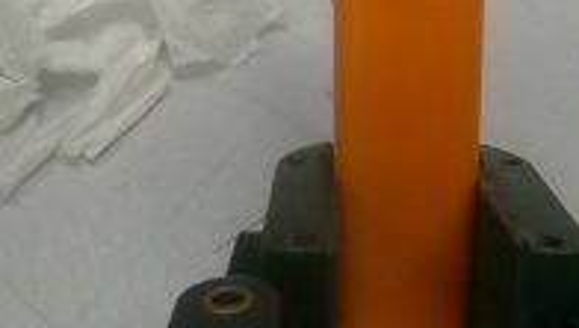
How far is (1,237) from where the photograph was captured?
202 millimetres

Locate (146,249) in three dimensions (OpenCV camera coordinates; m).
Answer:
(-0.041, 0.025, 0.192)

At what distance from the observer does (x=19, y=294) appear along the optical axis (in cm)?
19.1

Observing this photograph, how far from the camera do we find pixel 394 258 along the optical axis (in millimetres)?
91

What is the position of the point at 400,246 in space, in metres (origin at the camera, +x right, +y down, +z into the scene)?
(0.016, 0.012, 0.091)

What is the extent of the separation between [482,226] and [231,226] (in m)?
0.112

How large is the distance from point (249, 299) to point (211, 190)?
12.8cm

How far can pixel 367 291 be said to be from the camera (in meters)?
0.093

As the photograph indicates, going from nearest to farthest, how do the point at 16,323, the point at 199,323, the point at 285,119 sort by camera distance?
1. the point at 199,323
2. the point at 16,323
3. the point at 285,119

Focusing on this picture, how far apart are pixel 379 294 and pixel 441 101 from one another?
0.029 meters

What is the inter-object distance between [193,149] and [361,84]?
0.127 m

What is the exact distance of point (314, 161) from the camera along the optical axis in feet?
0.351

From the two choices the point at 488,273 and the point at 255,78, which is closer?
the point at 488,273

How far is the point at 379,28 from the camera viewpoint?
0.087 m

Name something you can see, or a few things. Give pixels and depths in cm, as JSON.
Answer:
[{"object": "orange handle", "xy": [406, 31], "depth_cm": 8.6}]

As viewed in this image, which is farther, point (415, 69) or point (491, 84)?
point (491, 84)

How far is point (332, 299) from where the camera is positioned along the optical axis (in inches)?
3.05

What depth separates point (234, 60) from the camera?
0.225 meters
